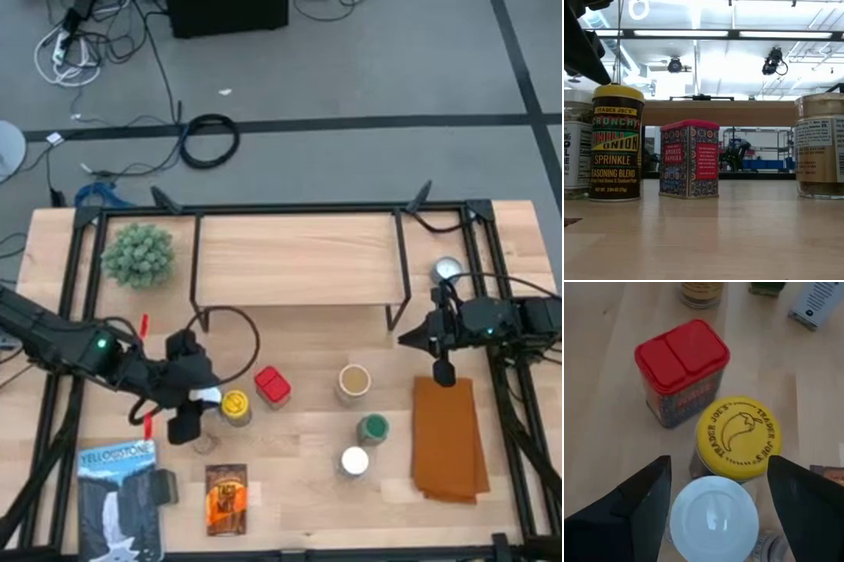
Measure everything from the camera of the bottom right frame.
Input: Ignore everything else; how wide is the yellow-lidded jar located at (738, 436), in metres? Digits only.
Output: 0.048
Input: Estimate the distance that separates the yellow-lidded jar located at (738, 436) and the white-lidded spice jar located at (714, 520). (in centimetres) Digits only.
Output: 4.6
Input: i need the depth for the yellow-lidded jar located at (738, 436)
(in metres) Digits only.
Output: 0.140
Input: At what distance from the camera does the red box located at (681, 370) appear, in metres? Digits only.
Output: 0.181
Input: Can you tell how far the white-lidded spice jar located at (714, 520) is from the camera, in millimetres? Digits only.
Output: 124
